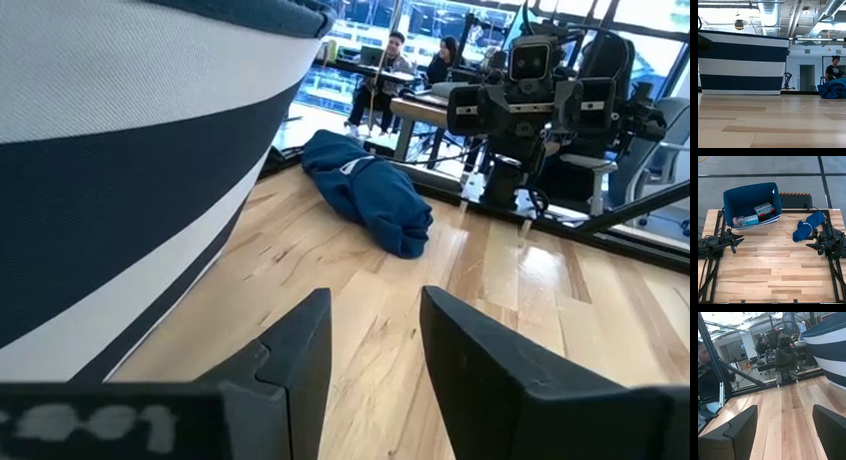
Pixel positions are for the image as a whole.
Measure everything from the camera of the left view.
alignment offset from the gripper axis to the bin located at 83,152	Left by 7 centimeters; up by 4 centimeters.
